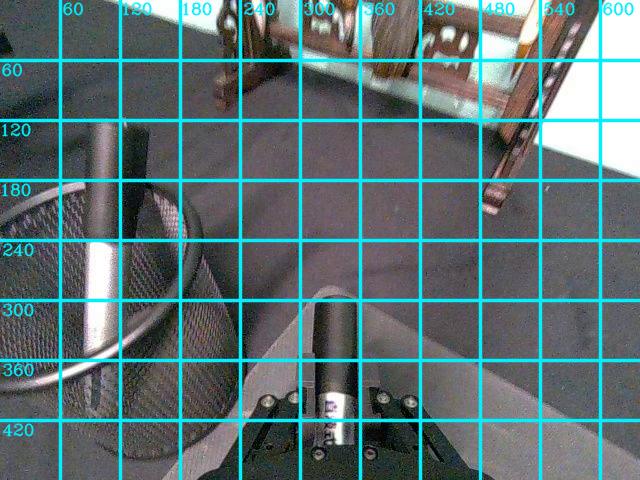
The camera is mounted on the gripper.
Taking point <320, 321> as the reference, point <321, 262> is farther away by 9 centimeters.
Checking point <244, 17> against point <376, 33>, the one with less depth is point <376, 33>.
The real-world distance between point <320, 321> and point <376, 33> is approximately 20 centimeters.
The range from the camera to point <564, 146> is 31 centimeters.
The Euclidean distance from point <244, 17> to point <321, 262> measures 23 centimeters.
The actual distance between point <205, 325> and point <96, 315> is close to 4 centimeters.
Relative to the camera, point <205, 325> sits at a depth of 15 centimeters.
